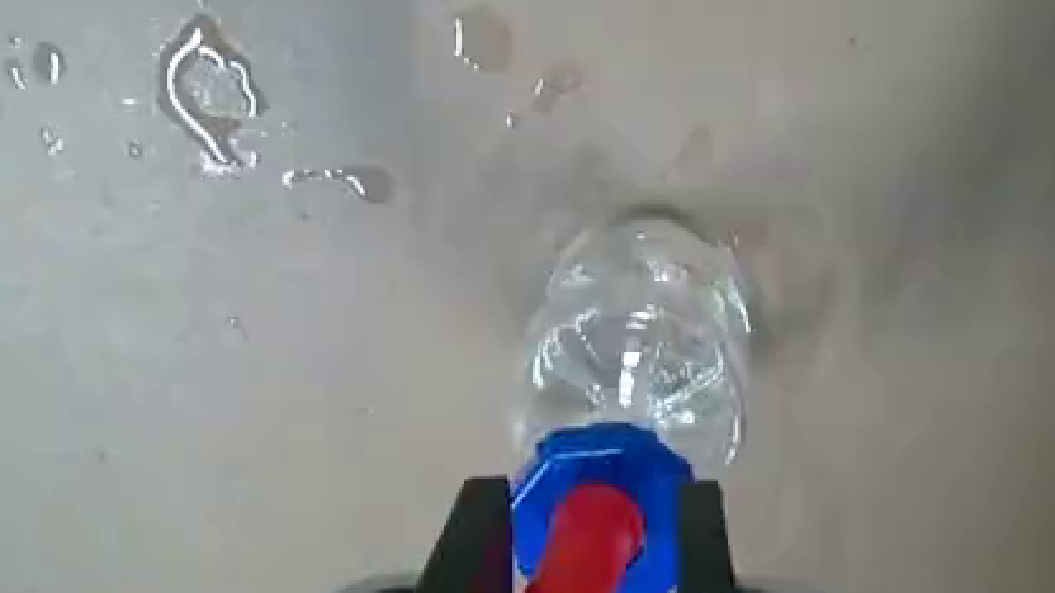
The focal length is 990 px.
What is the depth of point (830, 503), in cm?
29.1
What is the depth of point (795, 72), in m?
0.257
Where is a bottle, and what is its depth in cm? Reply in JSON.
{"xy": [632, 388], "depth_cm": 20.0}
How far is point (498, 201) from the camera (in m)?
0.274
